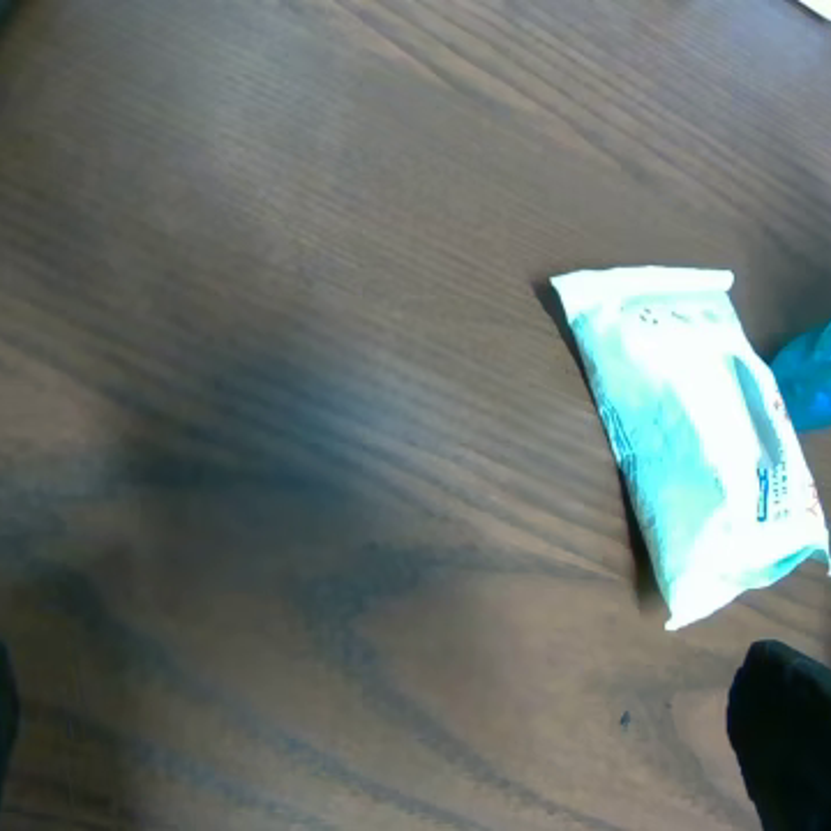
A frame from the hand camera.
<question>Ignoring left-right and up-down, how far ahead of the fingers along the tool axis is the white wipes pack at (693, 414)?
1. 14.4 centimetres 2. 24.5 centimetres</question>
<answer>1</answer>
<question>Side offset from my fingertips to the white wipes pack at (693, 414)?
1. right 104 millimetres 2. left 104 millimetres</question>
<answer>1</answer>
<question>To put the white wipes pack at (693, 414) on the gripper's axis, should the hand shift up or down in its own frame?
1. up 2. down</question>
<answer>2</answer>
